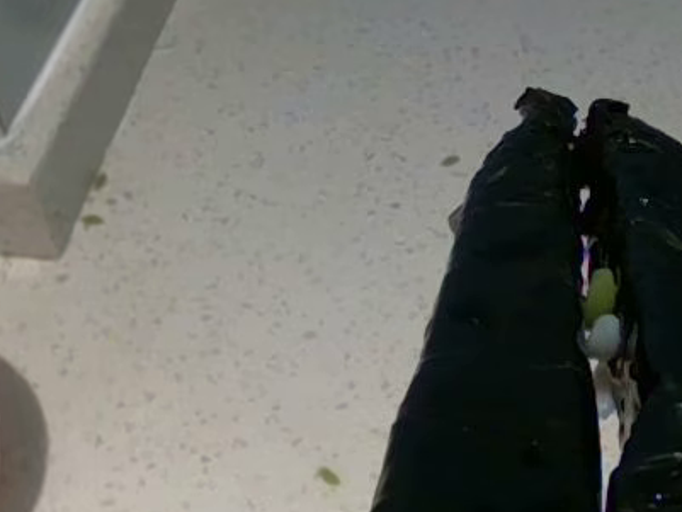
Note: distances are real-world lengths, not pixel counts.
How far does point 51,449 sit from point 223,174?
13.3 centimetres

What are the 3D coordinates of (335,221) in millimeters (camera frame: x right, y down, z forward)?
(-1, -13, 429)

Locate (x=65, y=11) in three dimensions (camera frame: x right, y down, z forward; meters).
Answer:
(-0.107, -0.096, 0.447)

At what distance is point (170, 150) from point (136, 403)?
4.86 inches

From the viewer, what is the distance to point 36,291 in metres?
0.42

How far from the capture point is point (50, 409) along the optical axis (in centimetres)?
38.3

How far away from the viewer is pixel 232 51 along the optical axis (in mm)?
504

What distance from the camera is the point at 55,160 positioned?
16.47 inches

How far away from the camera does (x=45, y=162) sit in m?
0.41

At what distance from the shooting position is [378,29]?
507mm

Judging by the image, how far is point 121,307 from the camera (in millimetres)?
409

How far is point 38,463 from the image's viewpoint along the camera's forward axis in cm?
36.9

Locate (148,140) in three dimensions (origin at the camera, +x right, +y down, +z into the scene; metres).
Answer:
(-0.078, -0.048, 0.466)

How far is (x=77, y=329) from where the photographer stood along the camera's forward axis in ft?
1.32
